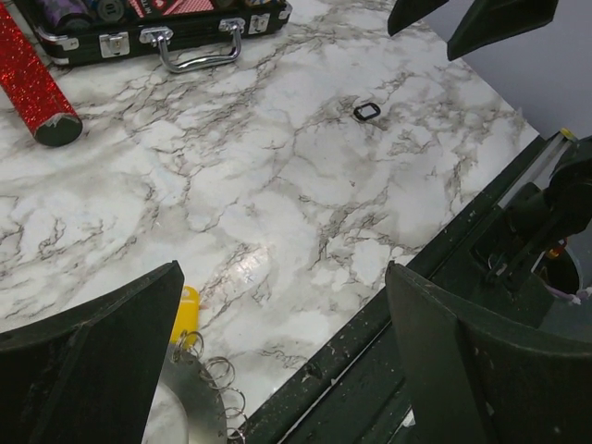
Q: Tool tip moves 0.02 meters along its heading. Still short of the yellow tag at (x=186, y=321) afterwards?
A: yes
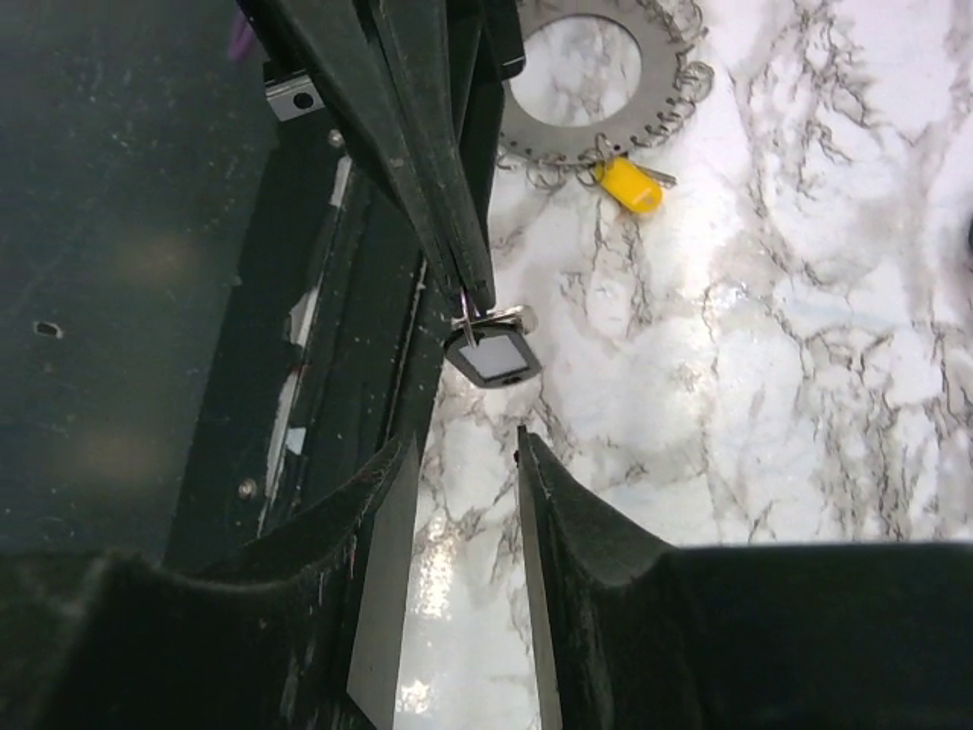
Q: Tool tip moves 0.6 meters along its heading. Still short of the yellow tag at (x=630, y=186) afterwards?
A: no
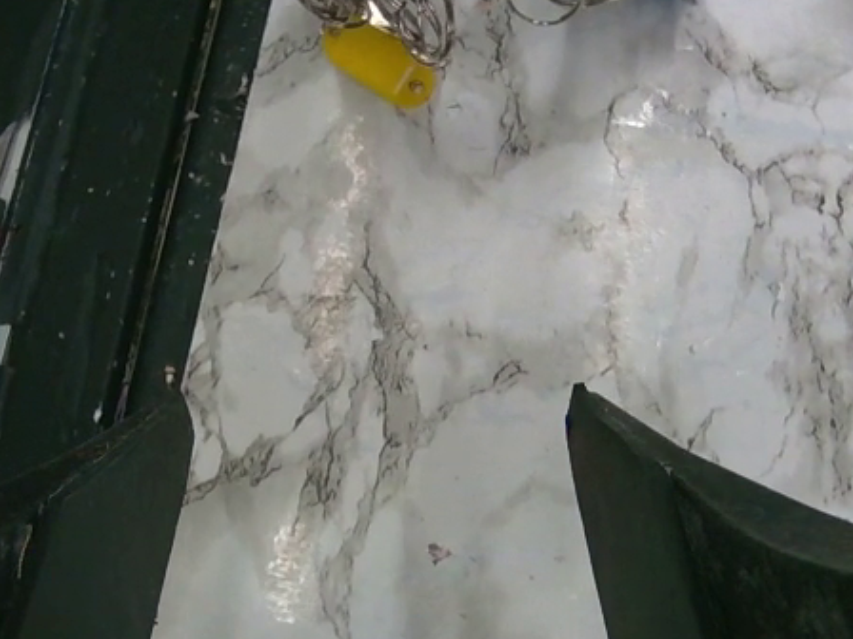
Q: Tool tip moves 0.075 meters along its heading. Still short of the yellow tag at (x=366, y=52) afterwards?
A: yes
